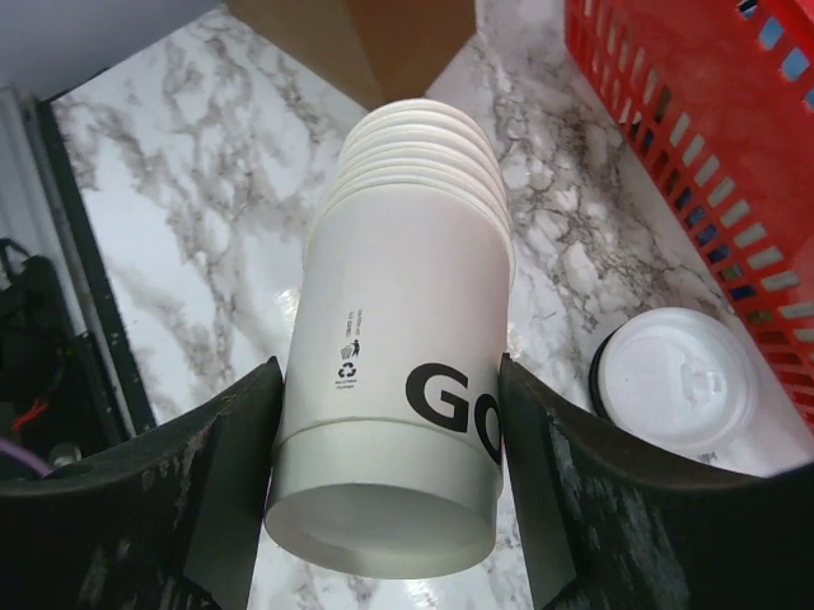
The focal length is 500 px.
Estimate the round white lid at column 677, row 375's position minus the fingertip point, component-wise along the camera axes x right, y up, z backward, in cm.
(17.9, -2.4, -17.3)
